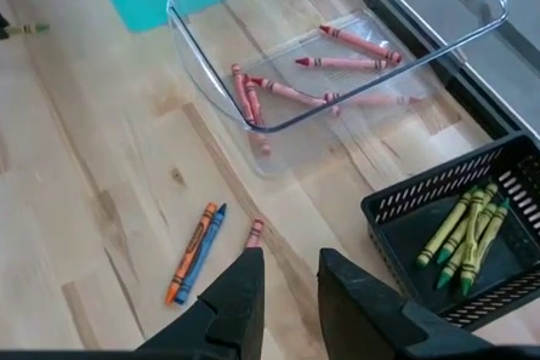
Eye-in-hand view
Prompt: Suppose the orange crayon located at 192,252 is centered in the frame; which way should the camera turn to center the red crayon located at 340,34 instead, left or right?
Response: right

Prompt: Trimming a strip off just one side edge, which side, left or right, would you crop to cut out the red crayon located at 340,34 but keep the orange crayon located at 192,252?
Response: right

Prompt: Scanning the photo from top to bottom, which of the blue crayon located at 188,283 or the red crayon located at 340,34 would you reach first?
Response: the red crayon

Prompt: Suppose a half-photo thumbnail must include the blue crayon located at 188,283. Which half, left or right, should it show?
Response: left

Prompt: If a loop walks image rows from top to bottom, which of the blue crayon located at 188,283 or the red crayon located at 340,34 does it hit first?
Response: the red crayon

